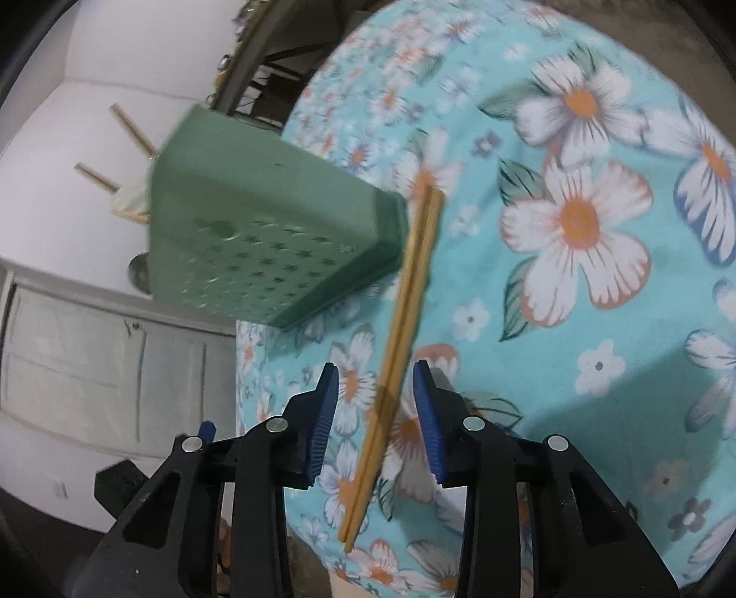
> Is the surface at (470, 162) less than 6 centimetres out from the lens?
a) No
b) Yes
a) No
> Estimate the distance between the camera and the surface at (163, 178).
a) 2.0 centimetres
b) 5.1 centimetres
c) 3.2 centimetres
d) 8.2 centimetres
d) 8.2 centimetres
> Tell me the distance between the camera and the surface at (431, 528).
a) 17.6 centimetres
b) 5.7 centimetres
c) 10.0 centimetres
c) 10.0 centimetres
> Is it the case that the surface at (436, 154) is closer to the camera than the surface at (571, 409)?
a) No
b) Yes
a) No
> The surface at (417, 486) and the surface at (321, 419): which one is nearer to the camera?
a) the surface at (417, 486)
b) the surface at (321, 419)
b) the surface at (321, 419)
